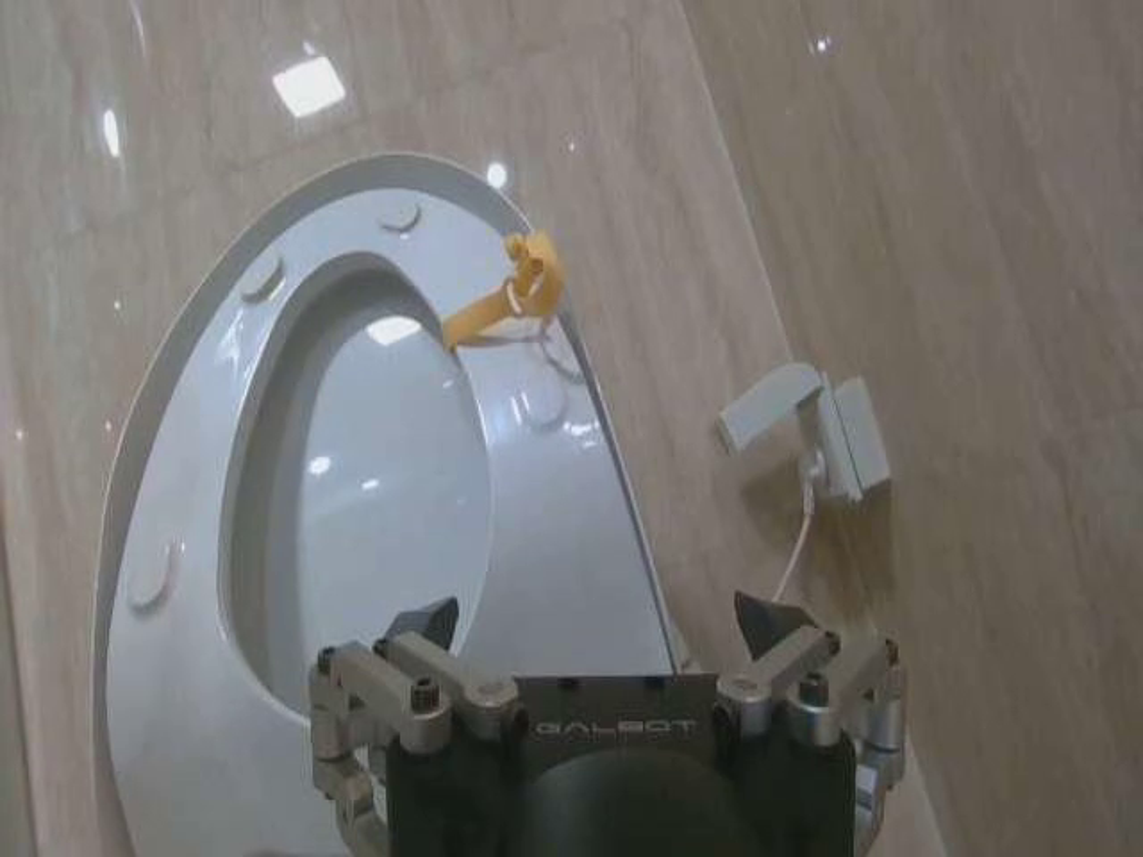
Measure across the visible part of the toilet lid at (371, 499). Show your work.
Real size ≈ 35.9 cm
Opposite edges: (119, 576), (606, 429)
Apparent size = √((606 - 119)² + (576 - 429)²) = 509 px
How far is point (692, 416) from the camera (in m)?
0.68
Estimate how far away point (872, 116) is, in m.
0.48
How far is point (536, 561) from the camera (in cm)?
37.2
